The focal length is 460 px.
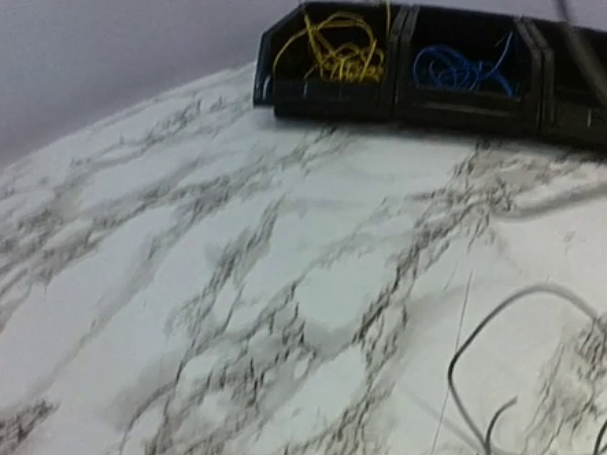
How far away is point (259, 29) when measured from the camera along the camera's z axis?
0.590 metres

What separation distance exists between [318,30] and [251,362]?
39.4 centimetres

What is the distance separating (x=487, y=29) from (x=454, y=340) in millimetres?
371

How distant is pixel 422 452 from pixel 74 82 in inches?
19.48

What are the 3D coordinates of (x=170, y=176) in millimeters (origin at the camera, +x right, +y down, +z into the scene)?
(-107, -41, 363)

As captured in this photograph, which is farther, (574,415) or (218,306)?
(218,306)

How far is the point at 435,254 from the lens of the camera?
27.0cm

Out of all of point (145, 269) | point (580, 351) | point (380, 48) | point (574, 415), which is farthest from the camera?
point (380, 48)

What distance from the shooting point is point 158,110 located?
1.545 ft

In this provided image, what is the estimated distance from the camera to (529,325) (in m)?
0.222

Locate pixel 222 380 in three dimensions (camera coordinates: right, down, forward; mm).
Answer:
(-41, 74, 216)

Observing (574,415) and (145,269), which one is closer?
(574,415)

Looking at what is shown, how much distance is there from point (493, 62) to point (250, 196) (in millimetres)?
322

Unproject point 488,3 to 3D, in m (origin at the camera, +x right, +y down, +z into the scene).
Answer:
(0.239, -0.306, 0.538)

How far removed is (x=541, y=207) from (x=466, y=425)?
0.181m

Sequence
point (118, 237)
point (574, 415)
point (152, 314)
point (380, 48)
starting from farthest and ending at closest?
point (380, 48), point (118, 237), point (152, 314), point (574, 415)

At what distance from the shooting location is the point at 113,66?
48.6 cm

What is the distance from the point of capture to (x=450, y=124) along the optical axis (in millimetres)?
368

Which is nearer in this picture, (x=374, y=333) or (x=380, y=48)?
(x=374, y=333)

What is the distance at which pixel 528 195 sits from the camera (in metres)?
0.308

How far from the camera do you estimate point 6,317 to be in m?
0.259

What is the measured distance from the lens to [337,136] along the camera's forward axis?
0.389 meters

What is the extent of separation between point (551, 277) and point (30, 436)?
30.4 cm
